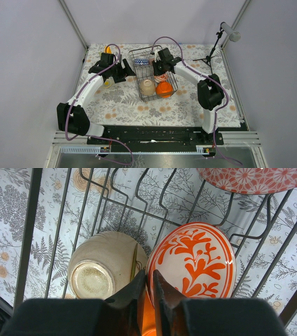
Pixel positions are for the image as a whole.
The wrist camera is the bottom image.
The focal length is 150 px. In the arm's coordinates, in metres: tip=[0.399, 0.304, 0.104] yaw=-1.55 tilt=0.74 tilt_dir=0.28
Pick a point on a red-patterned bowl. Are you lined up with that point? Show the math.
Red-patterned bowl: at (196, 259)
Where the gripper would land if lowered straight down: (150, 270)
Gap right in the image ≈ 0.048 m
Gap up in the image ≈ 0.002 m
Image right, in the arm's axes = (cos(yaw), sin(yaw)) = (cos(-1.55), sin(-1.55)) = (0.021, -1.000)
Image up, in the arm's axes = (-sin(yaw), cos(yaw)) = (1.000, 0.021)
Move = gap right · image right + gap up · image up = 0.048 · (0.021, -1.000) + 0.002 · (1.000, 0.021) = (0.003, -0.048) m
New position = tip + move = (0.399, 0.304) + (0.003, -0.048) = (0.402, 0.256) m
Distance to move = √(0.003² + (-0.048)²) = 0.048 m
Lined up (within 0.02 m)? 0.048 ≥ 0.02, so no
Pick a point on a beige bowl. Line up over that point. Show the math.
Beige bowl: at (105, 263)
Where the gripper would land if lowered straight down: (150, 270)
Gap right in the image ≈ -0.054 m
Gap up in the image ≈ 0.004 m
Image right, in the arm's axes = (cos(yaw), sin(yaw)) = (cos(-1.55), sin(-1.55)) = (0.021, -1.000)
Image up, in the arm's axes = (-sin(yaw), cos(yaw)) = (1.000, 0.021)
Move = gap right · image right + gap up · image up = -0.054 · (0.021, -1.000) + 0.004 · (1.000, 0.021) = (0.003, 0.054) m
New position = tip + move = (0.399, 0.304) + (0.003, 0.054) = (0.402, 0.358) m
Distance to move = √(0.003² + 0.054²) = 0.054 m
Lined up before the move (within 0.02 m)? 0.054 ≥ 0.02, so no
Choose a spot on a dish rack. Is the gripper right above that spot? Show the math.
Dish rack: at (28, 231)
Where the gripper would land if lowered straight down: (150, 270)
Gap right in the image ≈ -0.134 m
Gap up in the image ≈ 0.041 m
Image right, in the arm's axes = (cos(yaw), sin(yaw)) = (cos(-1.55), sin(-1.55)) = (0.021, -1.000)
Image up, in the arm's axes = (-sin(yaw), cos(yaw)) = (1.000, 0.021)
Move = gap right · image right + gap up · image up = -0.134 · (0.021, -1.000) + 0.041 · (1.000, 0.021) = (0.038, 0.135) m
New position = tip + move = (0.399, 0.304) + (0.038, 0.135) = (0.437, 0.439) m
Distance to move = √(0.038² + 0.135²) = 0.140 m
Lined up (within 0.02 m)? 0.140 ≥ 0.02, so no
